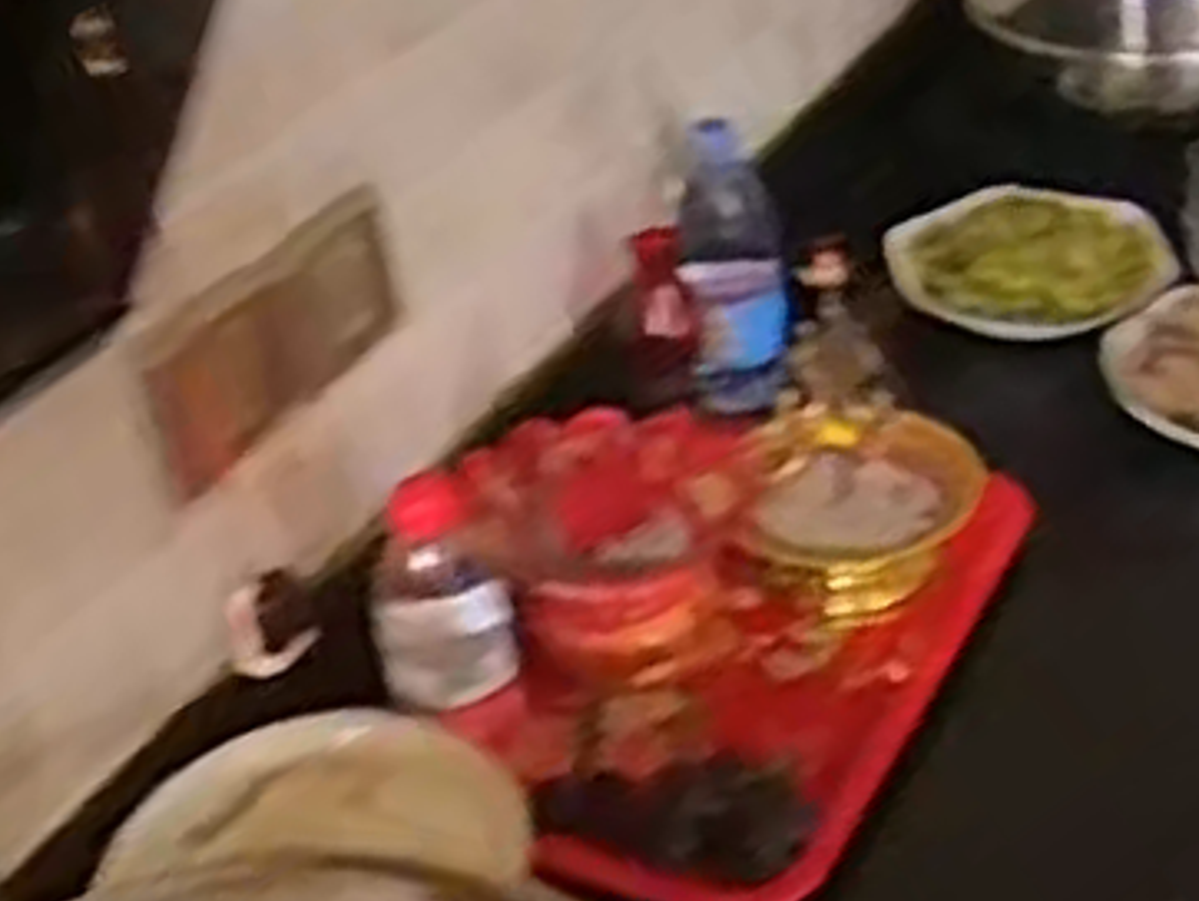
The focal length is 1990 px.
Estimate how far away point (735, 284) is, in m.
1.31
